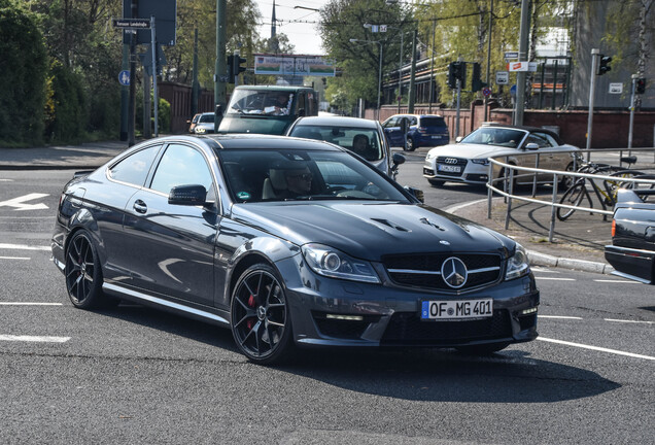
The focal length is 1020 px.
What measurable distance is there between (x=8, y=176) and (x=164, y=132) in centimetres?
3421

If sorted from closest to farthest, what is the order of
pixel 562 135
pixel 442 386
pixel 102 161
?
pixel 442 386
pixel 102 161
pixel 562 135

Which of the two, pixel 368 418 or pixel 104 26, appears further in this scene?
pixel 104 26

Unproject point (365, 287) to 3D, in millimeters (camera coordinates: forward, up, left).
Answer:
(5793, -370, -213)

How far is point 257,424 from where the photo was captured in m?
4.92

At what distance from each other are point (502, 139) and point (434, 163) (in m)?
1.92

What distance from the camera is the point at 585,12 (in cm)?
5691

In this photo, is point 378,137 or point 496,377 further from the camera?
point 378,137

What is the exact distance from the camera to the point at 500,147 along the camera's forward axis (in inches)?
962

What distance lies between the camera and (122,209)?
7660 millimetres

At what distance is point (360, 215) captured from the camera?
21.1 ft

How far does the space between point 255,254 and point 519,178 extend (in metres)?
14.0

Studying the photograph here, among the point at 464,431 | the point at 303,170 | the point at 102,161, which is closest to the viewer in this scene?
the point at 464,431

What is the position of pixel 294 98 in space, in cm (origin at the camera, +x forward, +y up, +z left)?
(2548, 309, 83)

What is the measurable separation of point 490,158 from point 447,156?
244 inches

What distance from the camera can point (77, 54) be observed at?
149 ft

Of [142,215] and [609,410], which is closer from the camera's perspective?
[609,410]

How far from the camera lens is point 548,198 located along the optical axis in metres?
19.2

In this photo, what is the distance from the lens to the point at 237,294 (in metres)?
6.32

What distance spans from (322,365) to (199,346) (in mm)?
932

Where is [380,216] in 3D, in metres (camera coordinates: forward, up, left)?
(6.46, 0.04, -0.33)

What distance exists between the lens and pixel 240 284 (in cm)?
630

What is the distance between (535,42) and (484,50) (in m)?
8.32
